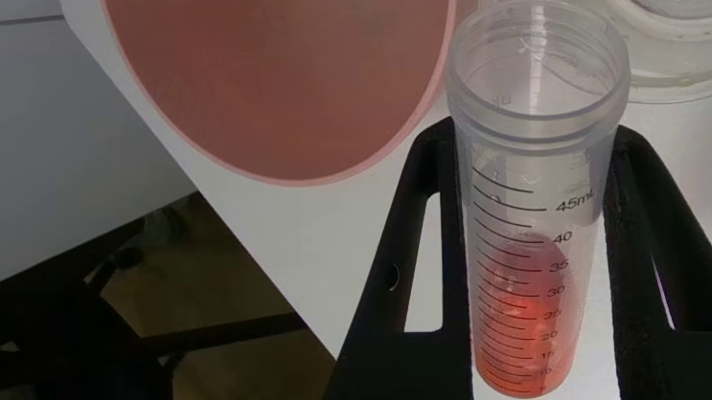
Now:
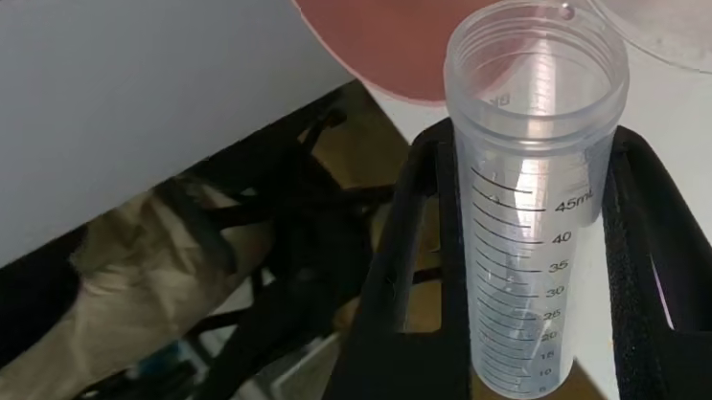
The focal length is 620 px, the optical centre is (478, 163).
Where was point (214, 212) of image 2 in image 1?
out of view
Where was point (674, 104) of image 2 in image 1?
hidden
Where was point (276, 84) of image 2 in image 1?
[68, 206]
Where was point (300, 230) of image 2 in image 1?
[77, 391]
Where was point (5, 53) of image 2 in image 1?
out of view
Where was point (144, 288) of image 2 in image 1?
out of view
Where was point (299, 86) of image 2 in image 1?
[97, 210]
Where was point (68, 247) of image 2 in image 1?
out of view
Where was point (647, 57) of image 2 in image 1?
hidden
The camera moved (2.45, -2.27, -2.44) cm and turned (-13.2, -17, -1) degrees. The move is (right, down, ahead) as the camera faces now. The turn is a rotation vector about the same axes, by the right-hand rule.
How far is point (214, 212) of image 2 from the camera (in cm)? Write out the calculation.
Same point in image 1: out of view, so can't triangulate
Estimated depth ≈ 100.9 cm
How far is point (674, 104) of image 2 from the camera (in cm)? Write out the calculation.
Same point in image 1: hidden, so can't triangulate
Estimated depth ≈ 27.4 cm
